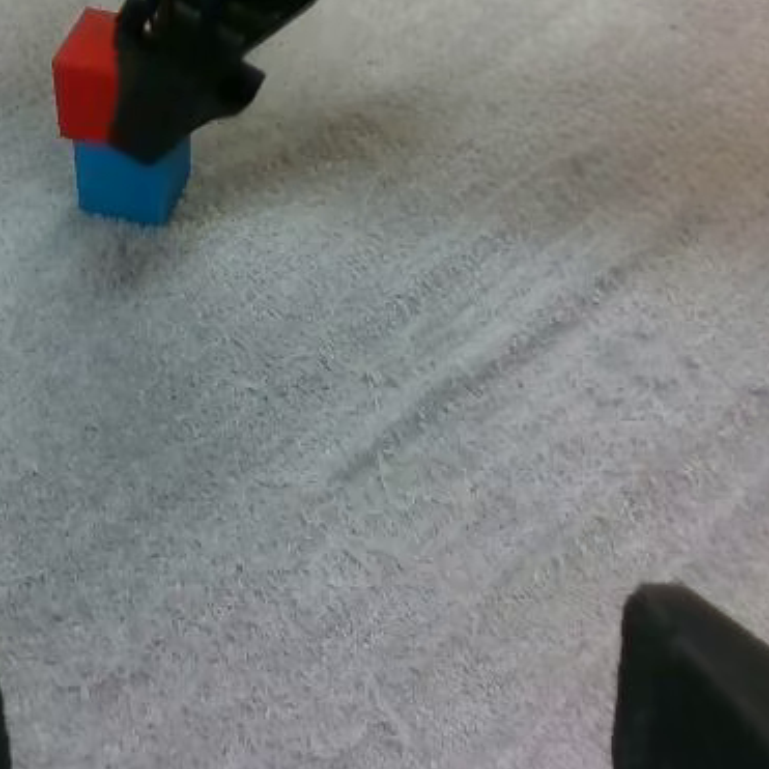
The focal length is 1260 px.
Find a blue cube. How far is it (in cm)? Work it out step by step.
Position in the image: (131, 183)
Endpoints: (76, 186), (184, 182)
Size in the image = sqrt((184 - 76)^2 + (186 - 182)^2) = 108 px
Physical size: about 4.6 cm
Distance from the camera = focal length * physical size / size in the image = 1260 * 4.6 / 108 = 53.7 cm
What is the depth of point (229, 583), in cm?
42.6
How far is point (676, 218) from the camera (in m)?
0.56
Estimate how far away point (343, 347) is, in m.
0.50
